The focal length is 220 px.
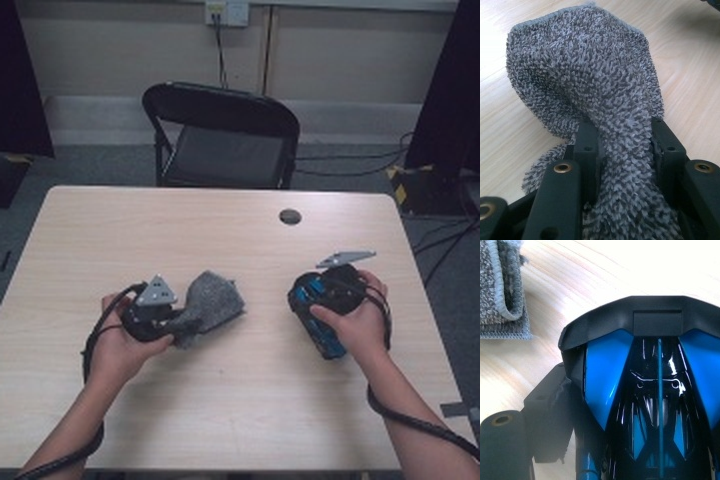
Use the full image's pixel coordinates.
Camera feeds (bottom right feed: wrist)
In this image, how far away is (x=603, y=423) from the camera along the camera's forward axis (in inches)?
3.07

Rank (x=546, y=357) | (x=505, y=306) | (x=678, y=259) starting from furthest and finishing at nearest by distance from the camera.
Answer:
(x=678, y=259), (x=546, y=357), (x=505, y=306)

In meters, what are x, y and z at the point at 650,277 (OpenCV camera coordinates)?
(0.048, -0.078, 0.201)

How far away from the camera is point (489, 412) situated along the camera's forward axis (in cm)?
17.3

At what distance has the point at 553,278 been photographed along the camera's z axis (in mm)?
225

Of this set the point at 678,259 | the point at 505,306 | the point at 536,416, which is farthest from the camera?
the point at 678,259

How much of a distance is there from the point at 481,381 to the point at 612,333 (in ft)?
0.487

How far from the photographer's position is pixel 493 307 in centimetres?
15.4

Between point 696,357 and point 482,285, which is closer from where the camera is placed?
point 696,357

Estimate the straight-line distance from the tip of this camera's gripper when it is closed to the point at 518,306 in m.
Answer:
0.109

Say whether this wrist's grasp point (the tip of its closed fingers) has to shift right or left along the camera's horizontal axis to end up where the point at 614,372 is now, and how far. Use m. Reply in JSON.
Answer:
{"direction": "left", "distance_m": 0.020}

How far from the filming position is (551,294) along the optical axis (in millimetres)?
215

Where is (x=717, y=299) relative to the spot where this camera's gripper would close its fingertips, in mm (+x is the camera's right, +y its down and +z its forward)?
(75, -59, 65)

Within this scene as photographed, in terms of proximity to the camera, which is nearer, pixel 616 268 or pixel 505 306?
pixel 505 306

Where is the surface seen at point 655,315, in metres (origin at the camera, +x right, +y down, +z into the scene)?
(0.019, -0.015, 0.071)

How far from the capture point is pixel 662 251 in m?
0.213

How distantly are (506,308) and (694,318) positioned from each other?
5.15 inches

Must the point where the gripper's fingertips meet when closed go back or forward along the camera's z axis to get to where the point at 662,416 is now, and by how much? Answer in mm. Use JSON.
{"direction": "back", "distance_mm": 33}

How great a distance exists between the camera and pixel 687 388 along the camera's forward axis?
7.6cm

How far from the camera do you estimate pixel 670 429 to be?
0.076 meters

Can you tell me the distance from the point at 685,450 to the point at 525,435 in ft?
0.177

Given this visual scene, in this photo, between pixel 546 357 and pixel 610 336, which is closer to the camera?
pixel 610 336

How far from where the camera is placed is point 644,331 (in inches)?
2.85

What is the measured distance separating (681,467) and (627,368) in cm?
4.1

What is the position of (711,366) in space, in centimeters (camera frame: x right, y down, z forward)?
(3.9, 0.2, 7.1)

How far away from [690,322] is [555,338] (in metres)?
0.139

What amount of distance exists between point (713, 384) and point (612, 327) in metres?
0.040
